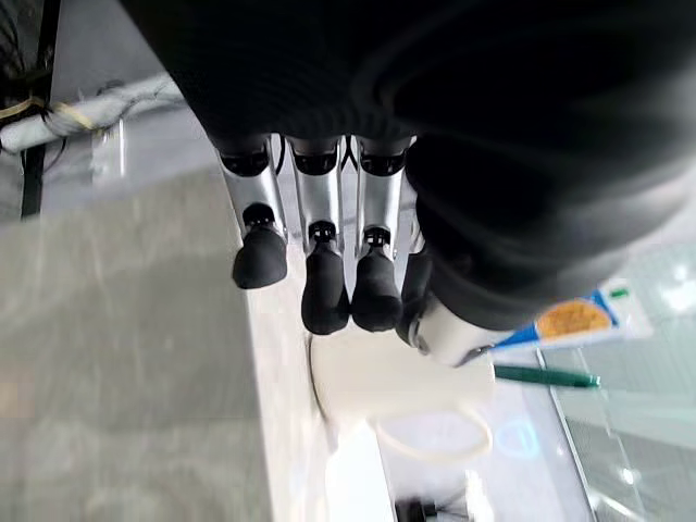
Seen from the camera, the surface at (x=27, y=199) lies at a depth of 31.5in.
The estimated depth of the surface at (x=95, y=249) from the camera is 9.4in.
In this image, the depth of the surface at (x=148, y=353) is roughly 8.6in.
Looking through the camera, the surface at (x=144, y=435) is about 8.2in away.
